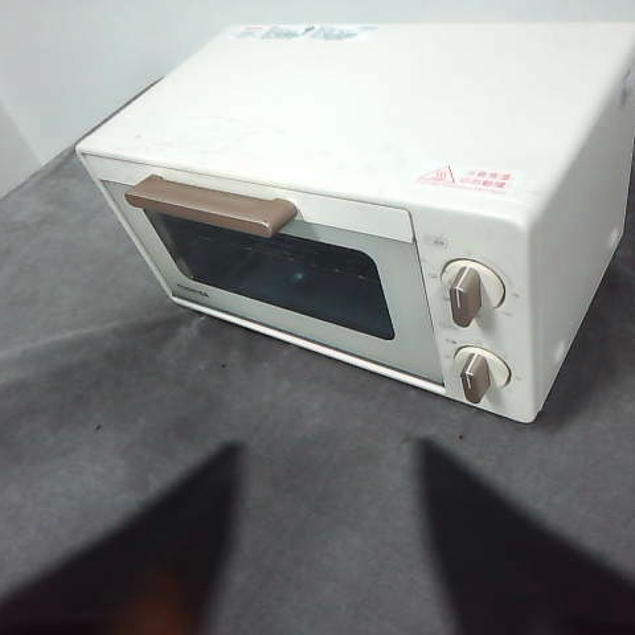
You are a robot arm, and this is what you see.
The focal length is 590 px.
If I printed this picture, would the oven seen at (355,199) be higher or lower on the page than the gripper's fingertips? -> higher
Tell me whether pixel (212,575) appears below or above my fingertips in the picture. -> below
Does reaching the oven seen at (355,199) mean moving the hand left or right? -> right
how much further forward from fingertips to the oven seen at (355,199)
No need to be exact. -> roughly 9 in
